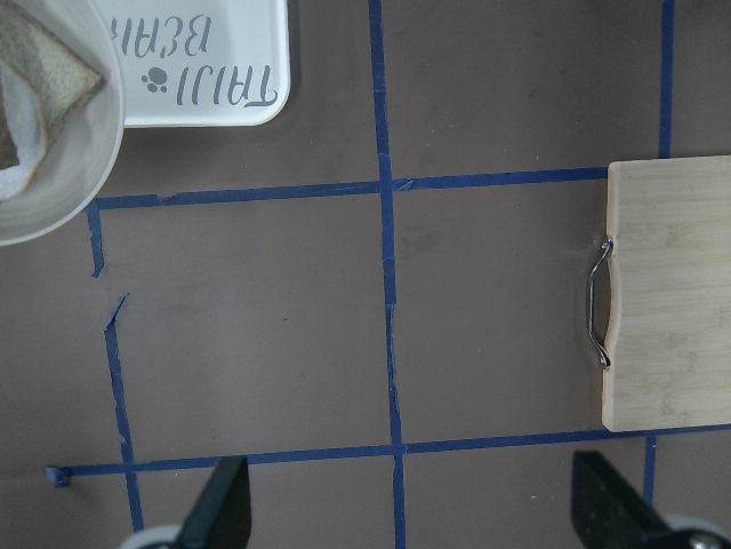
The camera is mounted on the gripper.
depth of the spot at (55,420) 46.6 centimeters
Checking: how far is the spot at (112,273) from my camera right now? 44.2 centimeters
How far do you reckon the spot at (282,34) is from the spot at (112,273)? 23.9 centimeters
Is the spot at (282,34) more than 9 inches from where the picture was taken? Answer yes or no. yes
